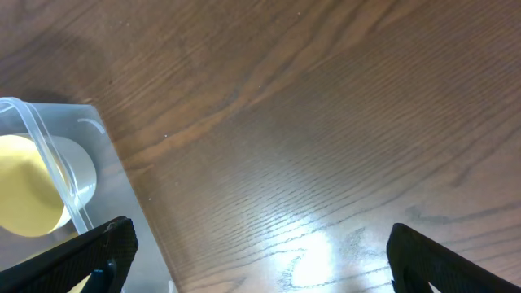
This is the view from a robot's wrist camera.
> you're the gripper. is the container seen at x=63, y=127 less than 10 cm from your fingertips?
Nope
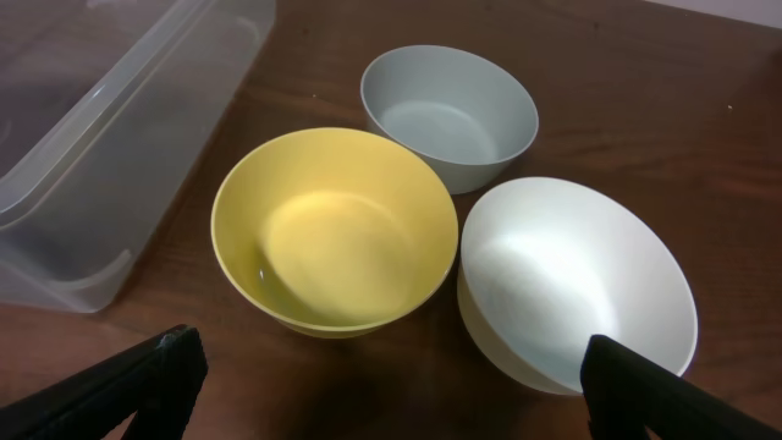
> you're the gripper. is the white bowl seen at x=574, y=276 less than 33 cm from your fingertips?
Yep
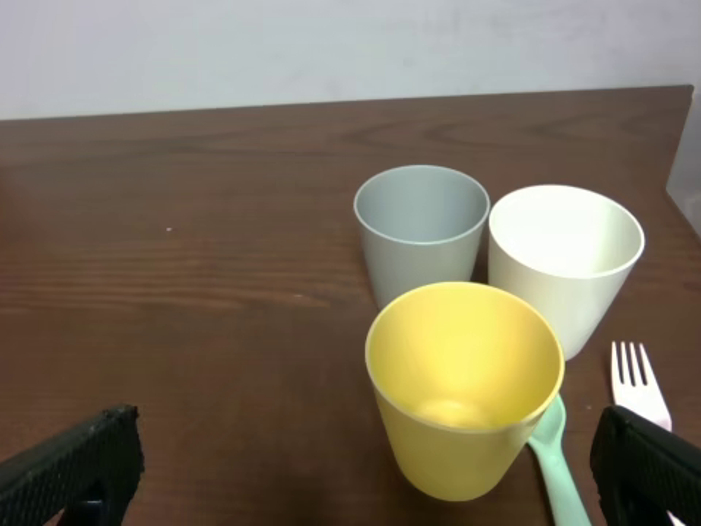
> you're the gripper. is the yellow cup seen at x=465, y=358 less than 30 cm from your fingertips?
Yep
